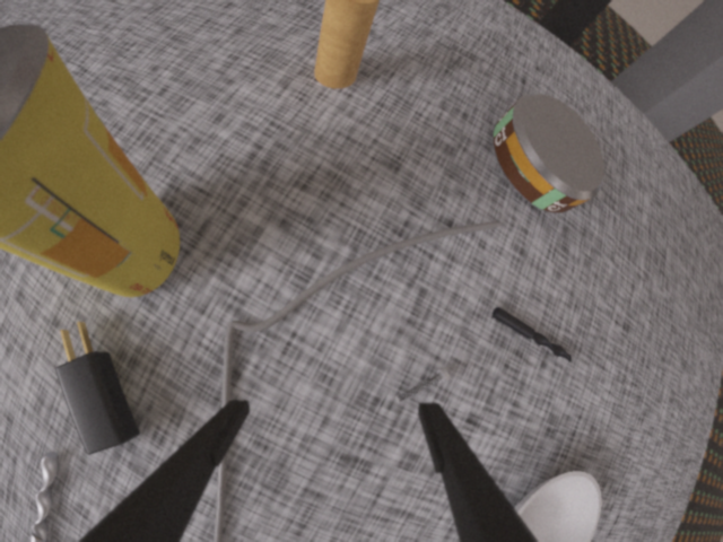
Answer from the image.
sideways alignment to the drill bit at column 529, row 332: Right 11.0 cm
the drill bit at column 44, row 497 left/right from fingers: Left 17.1 cm
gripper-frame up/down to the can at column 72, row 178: Up 7.8 cm
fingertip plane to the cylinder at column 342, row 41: 7.1 cm
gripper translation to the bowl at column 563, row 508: Right 14.9 cm, down 12.0 cm, forward 4.0 cm
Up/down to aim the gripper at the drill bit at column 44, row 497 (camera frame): Down
